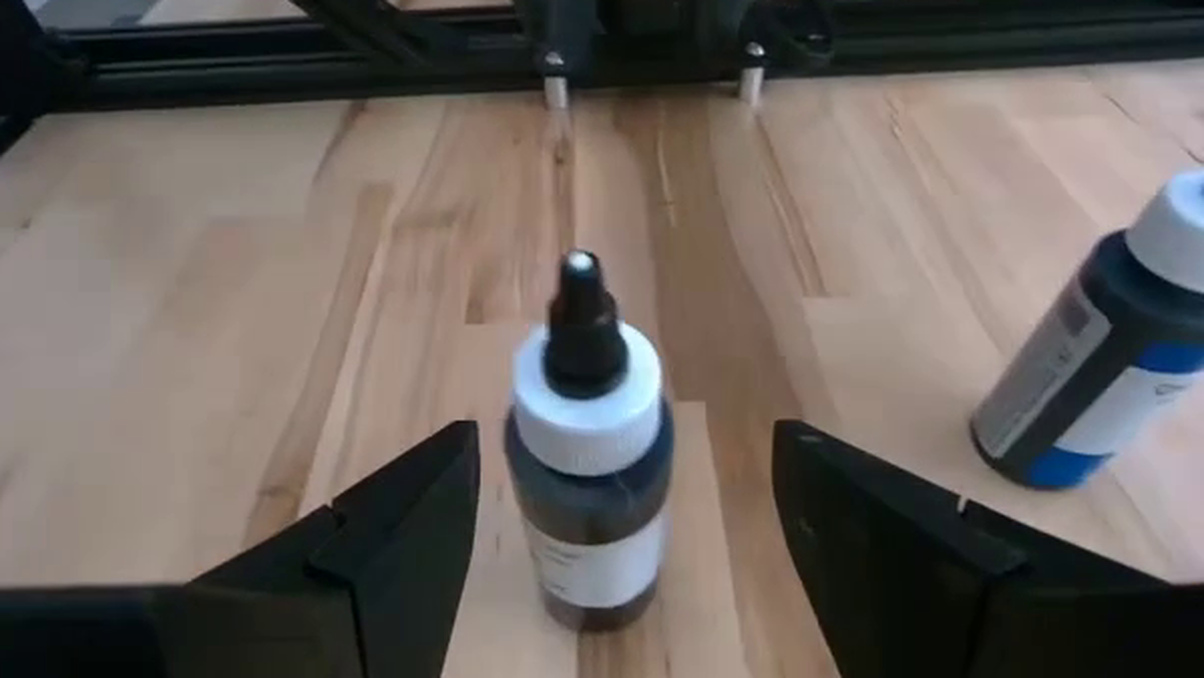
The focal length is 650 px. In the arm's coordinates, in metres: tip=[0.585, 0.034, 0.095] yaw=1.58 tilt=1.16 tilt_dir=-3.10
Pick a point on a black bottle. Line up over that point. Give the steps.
Black bottle: at (587, 463)
Spot straight below the gripper: (634, 469)
Error right in the image ≈ -0.008 m
Error up in the image ≈ -0.001 m
Image right, in the arm's axes = (cos(yaw), sin(yaw)) = (cos(1.58), sin(1.58)) = (-0.009, 1.000)
Image up, in the arm's axes = (-sin(yaw), cos(yaw)) = (-1.000, -0.009)
Move = error right × image right + error up × image up = -0.008 × (-0.009, 1.000) + (-0.001) × (-1.000, -0.009) = (0.001, -0.008) m
New position = tip + move = (0.585, 0.034) + (0.001, -0.008) = (0.586, 0.026) m
Distance to move = √(0.001² + (-0.008)²) = 0.008 m
Lined up before the move (within 0.02 m)? 0.008 < 0.02, so yes
